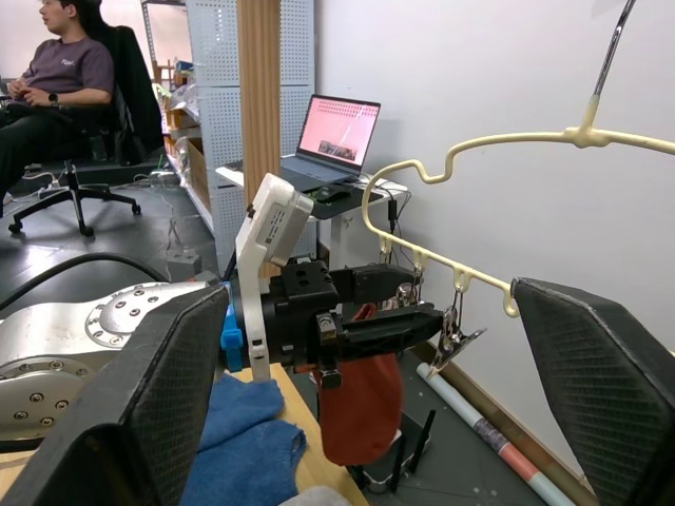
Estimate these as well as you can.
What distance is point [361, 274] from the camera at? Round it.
28 cm

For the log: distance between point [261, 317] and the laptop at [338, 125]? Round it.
123 cm

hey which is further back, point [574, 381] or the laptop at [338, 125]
The laptop at [338, 125]

